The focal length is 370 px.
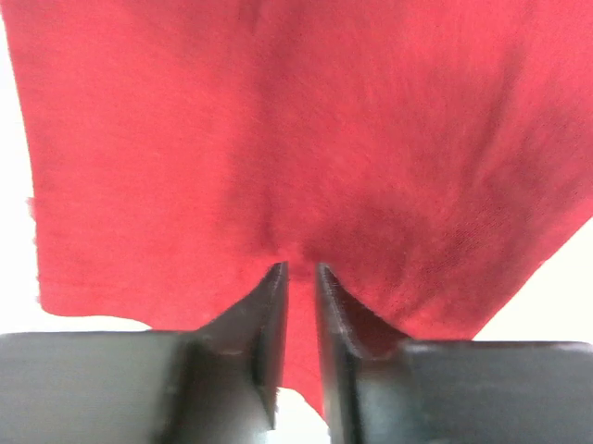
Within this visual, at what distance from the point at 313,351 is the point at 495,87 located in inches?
6.23

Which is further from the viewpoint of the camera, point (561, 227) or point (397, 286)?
point (397, 286)

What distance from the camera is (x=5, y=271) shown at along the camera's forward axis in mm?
222

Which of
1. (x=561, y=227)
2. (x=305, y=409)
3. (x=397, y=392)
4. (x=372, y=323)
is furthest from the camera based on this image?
(x=305, y=409)

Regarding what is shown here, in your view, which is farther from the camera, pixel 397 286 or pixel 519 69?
pixel 397 286

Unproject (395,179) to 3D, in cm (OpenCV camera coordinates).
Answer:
(3.7, -1.9, 14.7)

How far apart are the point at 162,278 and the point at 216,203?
0.060 metres

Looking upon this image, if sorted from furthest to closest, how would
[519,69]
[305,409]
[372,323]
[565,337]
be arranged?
[305,409], [565,337], [519,69], [372,323]

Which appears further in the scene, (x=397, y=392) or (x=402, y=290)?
(x=402, y=290)

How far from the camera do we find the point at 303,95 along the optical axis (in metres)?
0.136

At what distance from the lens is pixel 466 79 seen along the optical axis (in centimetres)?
12.3

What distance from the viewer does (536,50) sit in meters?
0.115

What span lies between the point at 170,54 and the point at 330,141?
6.9 centimetres

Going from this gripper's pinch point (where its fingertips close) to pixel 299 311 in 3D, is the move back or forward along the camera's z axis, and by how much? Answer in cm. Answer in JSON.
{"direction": "forward", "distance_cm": 4.3}

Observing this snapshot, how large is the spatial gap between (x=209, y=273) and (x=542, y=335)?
0.168 meters

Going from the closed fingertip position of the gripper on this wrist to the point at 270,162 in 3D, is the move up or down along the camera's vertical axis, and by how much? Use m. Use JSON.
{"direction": "up", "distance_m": 0.045}

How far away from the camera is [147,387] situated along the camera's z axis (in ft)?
0.101

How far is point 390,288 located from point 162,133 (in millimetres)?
125

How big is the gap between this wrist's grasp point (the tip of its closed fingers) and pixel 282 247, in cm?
2.6

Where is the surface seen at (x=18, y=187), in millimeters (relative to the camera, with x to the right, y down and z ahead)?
(-149, -21, 188)

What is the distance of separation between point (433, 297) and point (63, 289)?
0.193m

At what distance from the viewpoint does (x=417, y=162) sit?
142 mm

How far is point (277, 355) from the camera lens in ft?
0.310

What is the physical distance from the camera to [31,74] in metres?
0.145

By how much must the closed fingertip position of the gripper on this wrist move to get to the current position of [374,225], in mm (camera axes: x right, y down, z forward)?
(32, -19, 10)

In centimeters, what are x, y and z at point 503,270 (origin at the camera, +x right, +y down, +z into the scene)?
(8.8, 1.9, 16.0)

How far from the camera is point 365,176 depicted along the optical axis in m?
0.149
